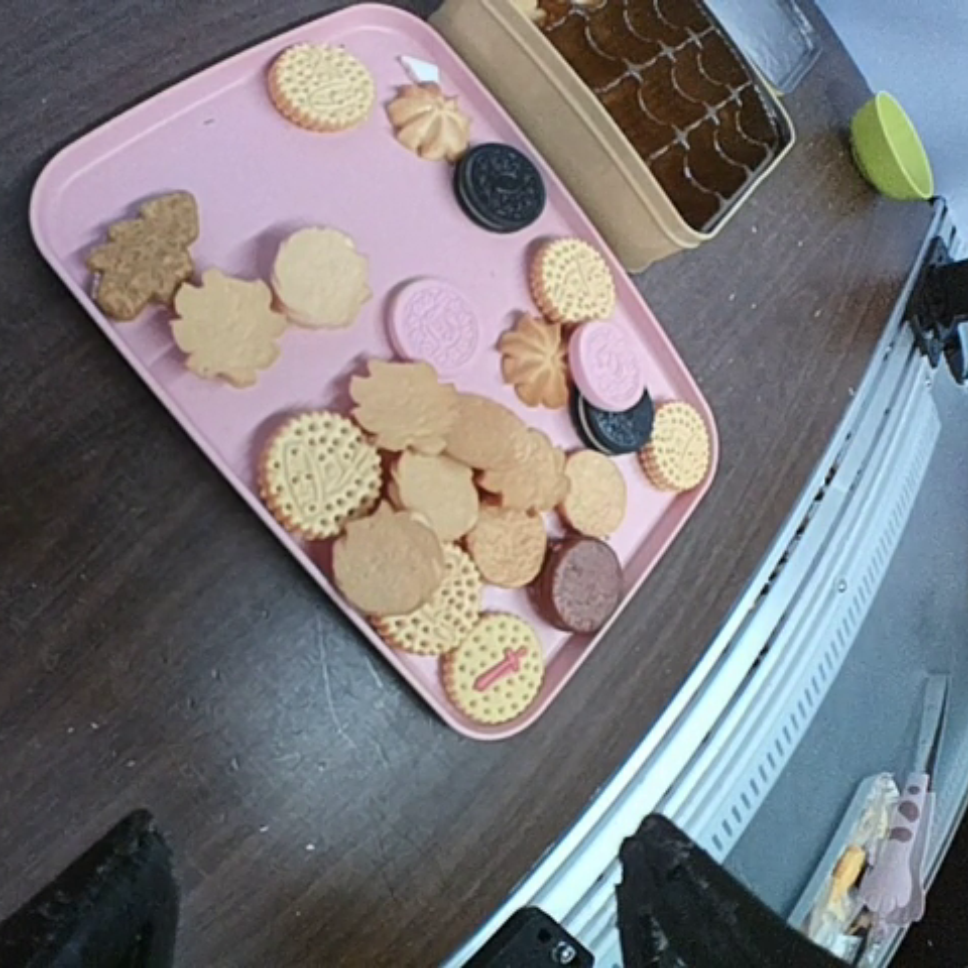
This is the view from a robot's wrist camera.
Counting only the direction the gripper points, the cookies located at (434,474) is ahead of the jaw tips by 18.2 centimeters.
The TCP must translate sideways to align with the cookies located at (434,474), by 1.4 centimeters to the right.
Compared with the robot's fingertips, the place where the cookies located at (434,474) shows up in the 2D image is higher.
